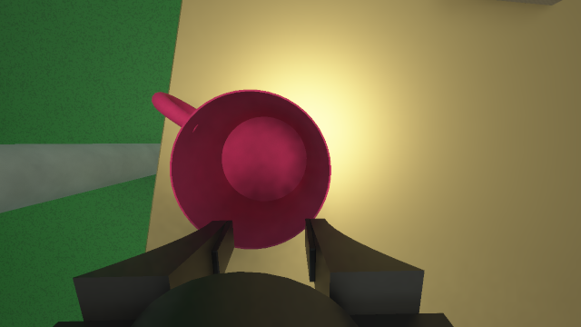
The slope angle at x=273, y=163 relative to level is 0°.
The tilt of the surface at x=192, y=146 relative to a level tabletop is 88°.
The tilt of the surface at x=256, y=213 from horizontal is 87°.
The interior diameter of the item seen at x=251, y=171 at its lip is 88 mm.
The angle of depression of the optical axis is 85°.
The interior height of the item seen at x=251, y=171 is 95 mm.
